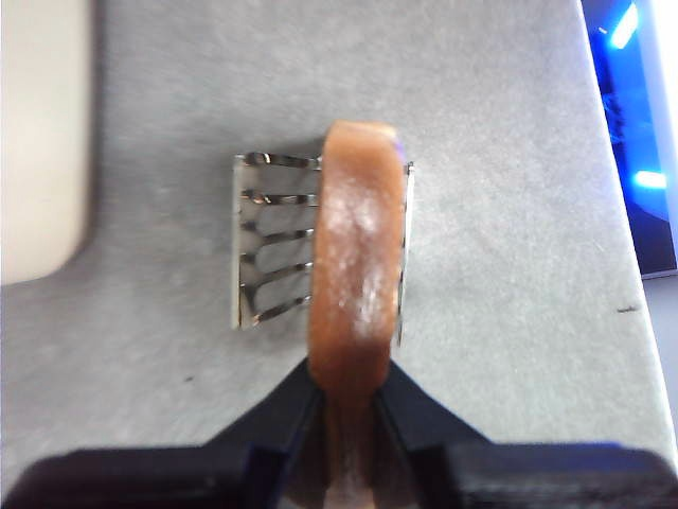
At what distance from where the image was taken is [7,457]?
347 mm

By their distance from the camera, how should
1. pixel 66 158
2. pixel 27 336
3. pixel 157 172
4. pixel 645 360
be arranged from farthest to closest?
pixel 27 336 > pixel 157 172 > pixel 66 158 > pixel 645 360

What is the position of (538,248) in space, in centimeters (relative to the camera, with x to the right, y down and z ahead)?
(9.3, -0.3, 23.4)

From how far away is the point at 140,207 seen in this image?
287mm

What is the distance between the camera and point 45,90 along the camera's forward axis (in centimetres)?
23.6

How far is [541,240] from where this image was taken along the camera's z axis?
0.763 ft

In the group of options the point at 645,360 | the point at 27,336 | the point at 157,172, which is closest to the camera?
the point at 645,360

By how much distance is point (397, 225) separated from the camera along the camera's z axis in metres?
0.093

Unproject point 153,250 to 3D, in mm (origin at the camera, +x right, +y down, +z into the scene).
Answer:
(-117, -3, 290)

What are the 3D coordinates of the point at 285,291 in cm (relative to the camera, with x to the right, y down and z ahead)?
(-3.5, 2.0, 27.1)

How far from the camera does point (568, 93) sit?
22.0 cm

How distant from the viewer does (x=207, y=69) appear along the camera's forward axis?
26.3cm

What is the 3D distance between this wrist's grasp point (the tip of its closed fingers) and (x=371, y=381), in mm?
26

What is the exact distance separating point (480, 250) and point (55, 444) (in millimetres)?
315

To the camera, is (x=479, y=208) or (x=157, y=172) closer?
(x=479, y=208)

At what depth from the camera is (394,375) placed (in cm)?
10.7

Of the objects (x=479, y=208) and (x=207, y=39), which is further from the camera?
(x=207, y=39)

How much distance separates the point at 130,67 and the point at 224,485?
10.62 inches

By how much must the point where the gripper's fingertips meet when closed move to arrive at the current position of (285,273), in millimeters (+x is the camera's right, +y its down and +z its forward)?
(-36, -20, 146)

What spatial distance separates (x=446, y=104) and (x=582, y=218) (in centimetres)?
8.4

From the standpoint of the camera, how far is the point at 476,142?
0.766 ft

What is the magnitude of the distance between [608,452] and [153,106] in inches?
11.04

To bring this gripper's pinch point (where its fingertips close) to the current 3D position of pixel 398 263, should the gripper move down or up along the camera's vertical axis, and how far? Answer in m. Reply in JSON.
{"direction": "up", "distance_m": 0.028}

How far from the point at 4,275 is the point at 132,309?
0.233 ft

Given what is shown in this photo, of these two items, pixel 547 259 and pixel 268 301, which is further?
pixel 268 301

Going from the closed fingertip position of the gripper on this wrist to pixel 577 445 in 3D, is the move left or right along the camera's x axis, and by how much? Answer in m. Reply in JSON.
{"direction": "right", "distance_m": 0.026}
